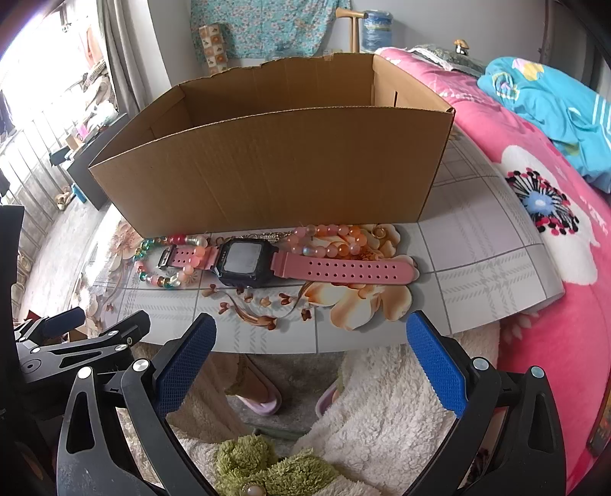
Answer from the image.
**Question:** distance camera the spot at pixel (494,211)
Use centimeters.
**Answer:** 20.3 cm

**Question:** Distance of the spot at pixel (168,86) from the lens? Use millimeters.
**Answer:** 1177 mm

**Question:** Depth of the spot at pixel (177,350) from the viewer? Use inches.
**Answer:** 2.9 in

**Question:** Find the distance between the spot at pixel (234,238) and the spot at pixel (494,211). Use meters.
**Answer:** 0.281 m

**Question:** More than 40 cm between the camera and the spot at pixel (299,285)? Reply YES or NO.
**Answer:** NO

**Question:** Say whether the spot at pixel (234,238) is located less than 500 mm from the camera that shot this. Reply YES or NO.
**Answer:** YES

